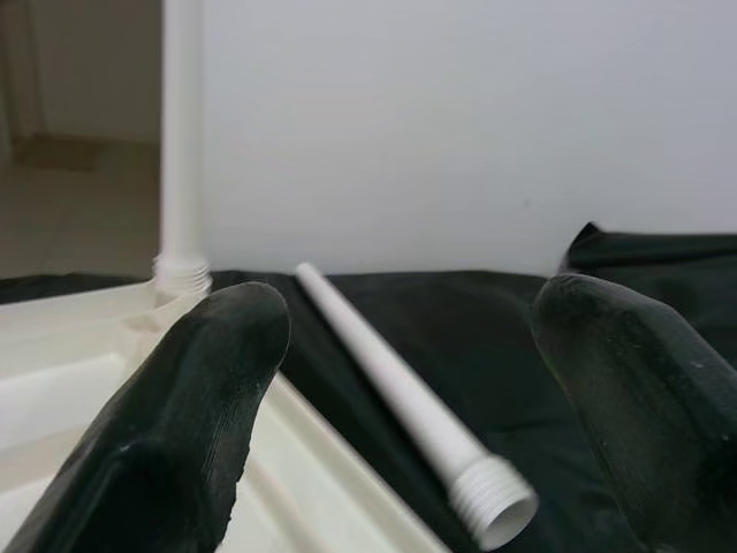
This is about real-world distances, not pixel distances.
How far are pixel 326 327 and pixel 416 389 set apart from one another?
0.162 m

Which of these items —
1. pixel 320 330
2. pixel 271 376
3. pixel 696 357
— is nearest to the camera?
pixel 696 357

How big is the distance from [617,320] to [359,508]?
0.855ft

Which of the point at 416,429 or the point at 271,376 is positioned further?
the point at 416,429

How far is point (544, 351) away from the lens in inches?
3.82

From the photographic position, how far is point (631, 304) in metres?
0.075

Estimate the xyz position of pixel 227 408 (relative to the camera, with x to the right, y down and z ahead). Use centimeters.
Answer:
(-2.2, 2.0, 6.9)

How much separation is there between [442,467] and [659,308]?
28.1 cm

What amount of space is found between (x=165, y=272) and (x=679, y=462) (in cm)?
39.9

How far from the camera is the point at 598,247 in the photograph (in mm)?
820

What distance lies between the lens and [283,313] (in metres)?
0.095

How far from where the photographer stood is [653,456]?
65 millimetres

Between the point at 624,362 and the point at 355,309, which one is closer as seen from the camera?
the point at 624,362

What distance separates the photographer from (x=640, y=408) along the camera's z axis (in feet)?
0.221

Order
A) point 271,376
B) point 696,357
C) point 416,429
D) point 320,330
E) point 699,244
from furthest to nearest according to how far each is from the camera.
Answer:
point 699,244 → point 320,330 → point 416,429 → point 271,376 → point 696,357

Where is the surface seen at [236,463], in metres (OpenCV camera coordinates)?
(-0.022, 0.030, 0.074)

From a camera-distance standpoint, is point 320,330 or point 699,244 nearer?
point 320,330

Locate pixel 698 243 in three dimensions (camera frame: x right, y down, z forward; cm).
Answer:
(56.8, -5.8, 82.0)

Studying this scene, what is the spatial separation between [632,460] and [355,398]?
1.203ft

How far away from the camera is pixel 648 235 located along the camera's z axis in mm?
825

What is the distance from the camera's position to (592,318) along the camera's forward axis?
3.14 inches

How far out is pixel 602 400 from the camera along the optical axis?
7.5cm

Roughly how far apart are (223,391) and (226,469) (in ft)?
0.039
